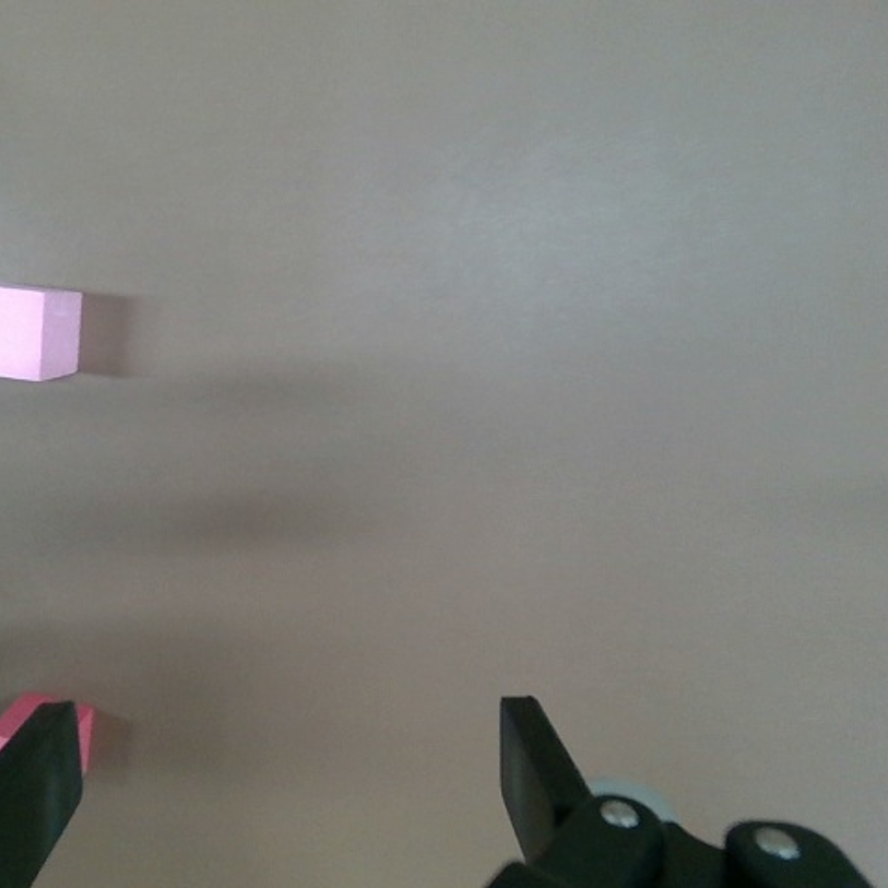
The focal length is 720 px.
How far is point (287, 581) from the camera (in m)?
0.55
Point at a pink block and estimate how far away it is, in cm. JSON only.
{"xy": [12, 332], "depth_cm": 45.9}
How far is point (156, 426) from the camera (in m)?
0.53
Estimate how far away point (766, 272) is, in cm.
47.1
